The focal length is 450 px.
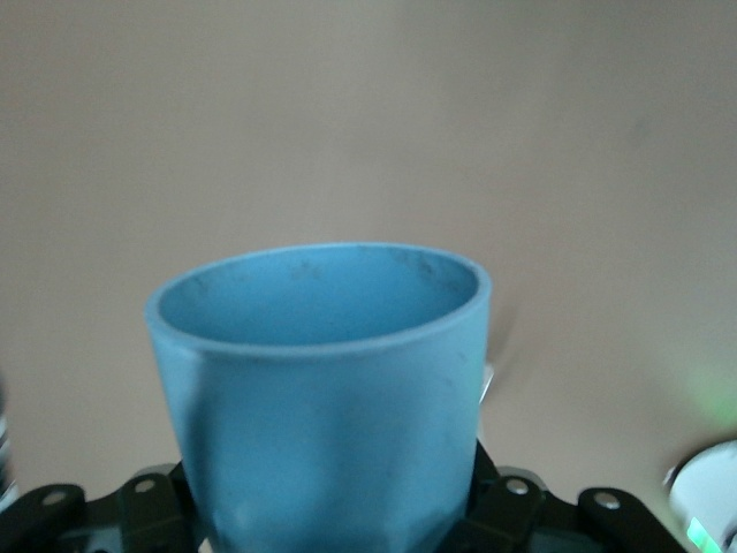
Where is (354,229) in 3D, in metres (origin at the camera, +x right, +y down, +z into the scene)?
(-0.020, -0.056, 0.484)

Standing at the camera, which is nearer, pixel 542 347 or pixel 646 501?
pixel 542 347

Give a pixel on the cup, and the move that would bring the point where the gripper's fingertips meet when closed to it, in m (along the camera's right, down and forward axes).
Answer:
(323, 393), offset (0.001, -0.041, -0.079)

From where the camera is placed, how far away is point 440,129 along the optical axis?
434 millimetres

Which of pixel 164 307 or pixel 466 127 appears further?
pixel 466 127

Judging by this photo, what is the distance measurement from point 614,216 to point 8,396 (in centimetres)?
81.3

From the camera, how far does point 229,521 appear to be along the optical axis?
10.2 centimetres

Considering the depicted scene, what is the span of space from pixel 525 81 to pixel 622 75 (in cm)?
8.6

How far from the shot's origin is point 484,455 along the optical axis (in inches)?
5.13

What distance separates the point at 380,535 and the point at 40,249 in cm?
57.7

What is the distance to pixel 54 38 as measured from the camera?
1.374 ft

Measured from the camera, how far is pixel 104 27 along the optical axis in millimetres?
412

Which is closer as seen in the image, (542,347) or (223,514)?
(223,514)

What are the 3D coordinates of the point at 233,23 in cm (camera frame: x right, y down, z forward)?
(-12.7, -23.5, 40.4)

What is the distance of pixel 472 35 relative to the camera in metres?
0.397

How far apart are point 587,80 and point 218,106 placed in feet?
1.152

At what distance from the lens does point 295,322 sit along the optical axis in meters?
0.156

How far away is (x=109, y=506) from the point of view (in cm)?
10.9
